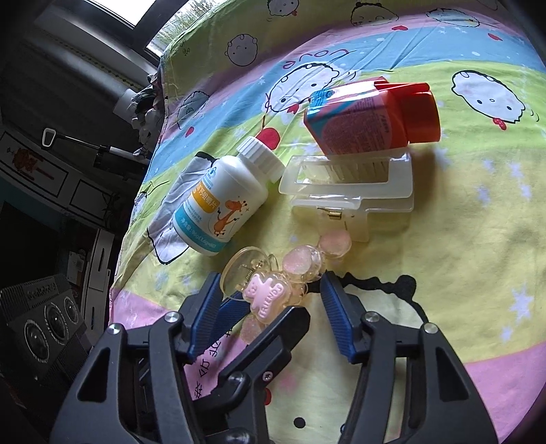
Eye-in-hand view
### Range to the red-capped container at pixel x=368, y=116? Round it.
Approx. 0.09 metres.

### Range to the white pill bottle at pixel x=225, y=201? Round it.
Approx. 0.15 metres.

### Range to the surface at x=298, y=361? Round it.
Approx. 0.11 metres.

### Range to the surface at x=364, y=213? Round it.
Approx. 0.10 metres.

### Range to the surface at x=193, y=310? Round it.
Approx. 0.08 metres.

